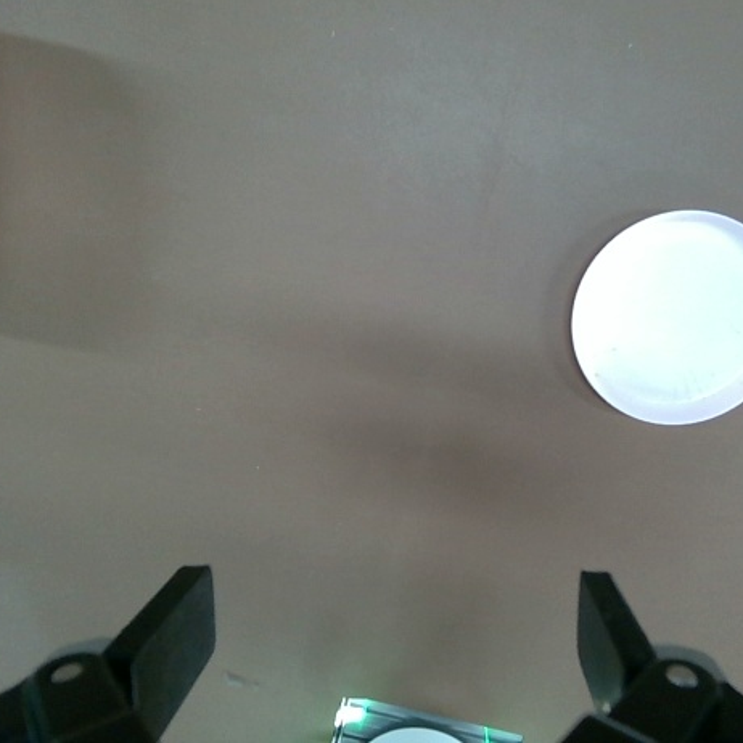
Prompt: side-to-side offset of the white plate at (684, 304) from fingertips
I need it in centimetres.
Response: 22.4 cm to the right, roughly.

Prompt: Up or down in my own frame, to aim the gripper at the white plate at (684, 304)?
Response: Go up.

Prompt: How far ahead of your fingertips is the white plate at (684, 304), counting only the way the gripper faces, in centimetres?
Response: Still 38.5 cm.

